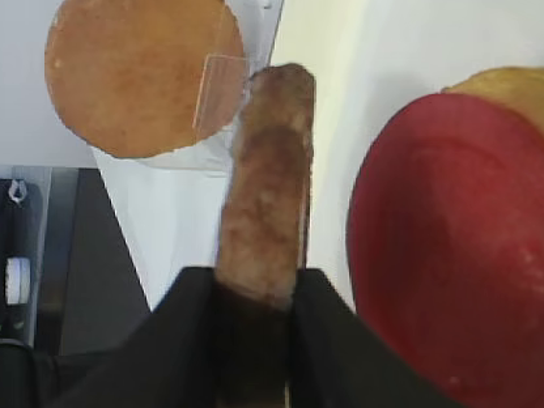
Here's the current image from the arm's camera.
Operator: Let me know how far beyond the meat patty at pixel [264, 202] pixel [212, 86] sits along the viewing direction. A rough figure will do. Reply in plain English.
Robot: Along the viewing axis, pixel [212, 86] lies beyond the meat patty at pixel [264, 202] by 20 cm.
Operator: What's the depth to pixel [297, 79]? A rough figure will do. Reply in plain English.
Robot: From the viewpoint of this photo, pixel [297, 79] is 13 cm away.
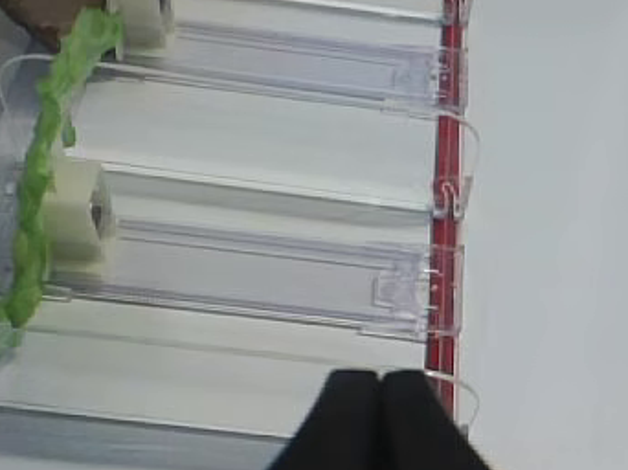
Operator: Let me know how far beyond pixel [81, 171] the red strip at pixel [439, 186] sits along the viewing direction. A rough figure will do. Reply in plain English.
Robot: Along the viewing axis, the red strip at pixel [439, 186] lies beyond pixel [81, 171] by 6 cm.
Operator: What's the depth to pixel [450, 395]? A rough figure will do. Reply in plain English.
Robot: From the viewpoint of this photo, pixel [450, 395] is 31 cm away.
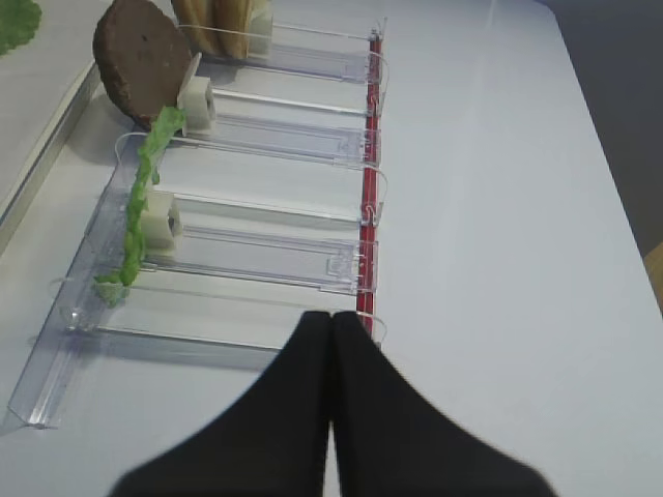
Operator: What's the depth to the lettuce at pixel [140, 207]? A rough figure will do. Reply in plain English.
Robot: From the viewpoint of this photo, the lettuce at pixel [140, 207] is 24 cm away.
